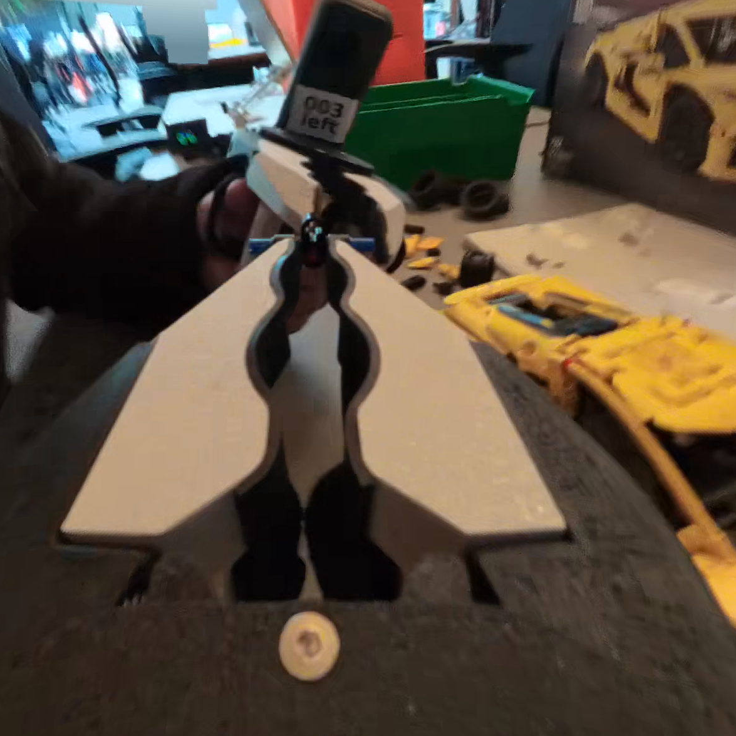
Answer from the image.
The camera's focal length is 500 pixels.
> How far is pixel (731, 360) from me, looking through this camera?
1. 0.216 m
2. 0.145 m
1
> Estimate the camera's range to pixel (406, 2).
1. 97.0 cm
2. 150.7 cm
1
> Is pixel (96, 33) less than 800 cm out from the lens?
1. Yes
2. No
1
